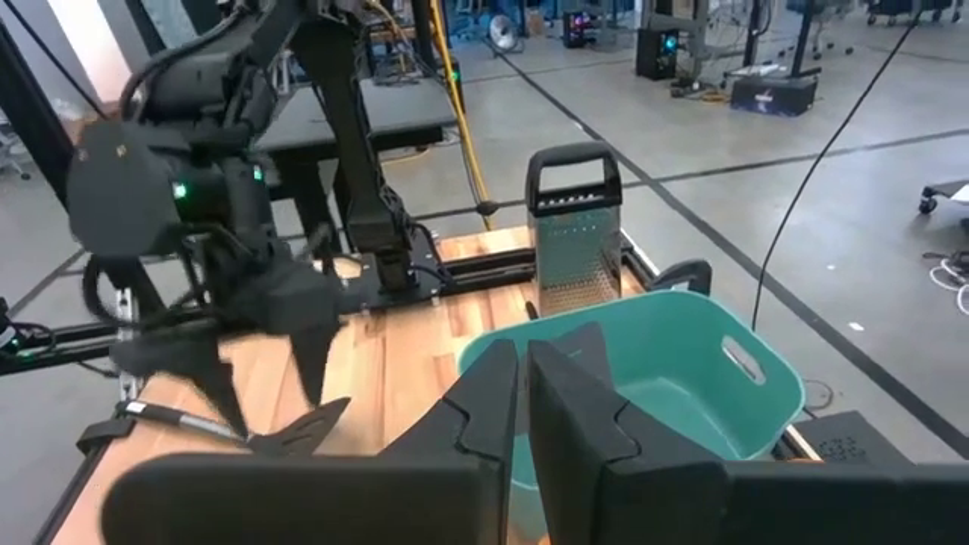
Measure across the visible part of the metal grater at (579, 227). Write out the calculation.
True span ≈ 11.3 cm
Edges: (531, 232), (619, 223)
Apparent span = √((619 − 531)² + (232 − 223)²) = 88 px
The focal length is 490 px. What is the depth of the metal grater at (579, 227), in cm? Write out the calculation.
Distance from the camera = focal length × true span / apparent span = 490 × 11.3 / 88 = 62.9 cm
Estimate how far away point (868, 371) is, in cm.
163.8
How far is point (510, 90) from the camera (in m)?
5.400
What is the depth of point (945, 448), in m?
1.377
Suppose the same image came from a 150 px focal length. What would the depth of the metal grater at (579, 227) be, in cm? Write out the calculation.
Distance from the camera = focal length × true span / apparent span = 150 × 11.3 / 88 = 19.3 cm
